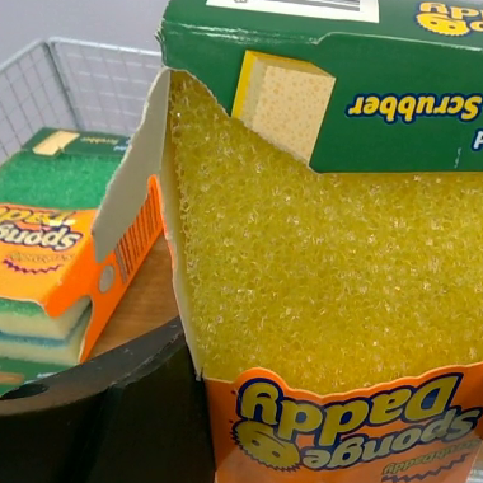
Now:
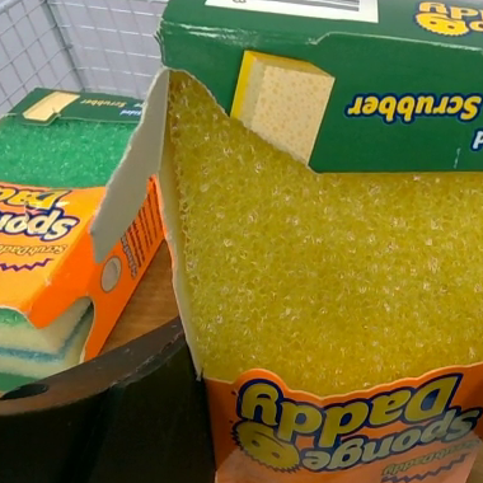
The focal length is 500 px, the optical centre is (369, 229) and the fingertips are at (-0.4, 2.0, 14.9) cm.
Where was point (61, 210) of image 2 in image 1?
[68, 227]
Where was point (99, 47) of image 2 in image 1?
[94, 90]
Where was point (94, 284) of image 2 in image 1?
[94, 285]
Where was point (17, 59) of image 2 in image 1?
[24, 102]
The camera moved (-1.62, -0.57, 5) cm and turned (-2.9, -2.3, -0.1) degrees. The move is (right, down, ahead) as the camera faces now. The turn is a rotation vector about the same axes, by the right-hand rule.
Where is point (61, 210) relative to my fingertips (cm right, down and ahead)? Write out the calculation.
Match in image 1: (68, 227)
Lens distortion: small
Without the rotation = (68, 227) rotated by (2.9, 2.3, 0.1) degrees = (94, 202)
Parallax in x = 94 − 61 = 33 px
Pixels from centre = 94 − 369 = -275 px
Depth = (focal length × move right − pixels from centre × move ahead) / parallax = (500 × (-1.62) − (-275) × 5) / 33 = (-810 − (-1375)) / 33 = 565 / 33 = 17.1 cm
Right of the camera = (x − centre x) × depth / focal length = (61 − 369) × 17.1 / 500 = -10.5 cm
Down from the camera = (y − centre y) × depth / focal length = (210 − 229) × 17.1 / 500 = -0.6 cm
From the fingertips = (right, down, depth) − fingertips = (-10.5, -0.6, 17.1) − (-0.4, 2.0, 14.9) = (-10.1, -2.6, 2.2) cm
Is that point where the fingertips would close? no
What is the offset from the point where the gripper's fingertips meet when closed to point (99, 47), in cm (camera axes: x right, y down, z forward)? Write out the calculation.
Match in image 1: (94, 90)
Lens distortion: small
Without the rotation = (94, 90) rotated by (2.9, 2.3, 0.1) degrees = (116, 65)
Parallax in y = 65 − 47 = 18 px
Pixels from centre = 65 − 229 = -164 px
Depth = (focal length × move down − pixels from centre × move ahead) / parallax = (500 × (-0.57) − (-164) × 5) / 18 = (-285 − (-820)) / 18 = 535 / 18 = 29.7 cm
Right of the camera ≈ -16.3 cm
Down from the camera ≈ -10.9 cm
From the fingertips = (right, down, depth) − fingertips = (-16.3, -10.9, 29.7) − (-0.4, 2.0, 14.9) = (-15.9, -12.9, 14.8) cm
Is that point where the fingertips would close? no
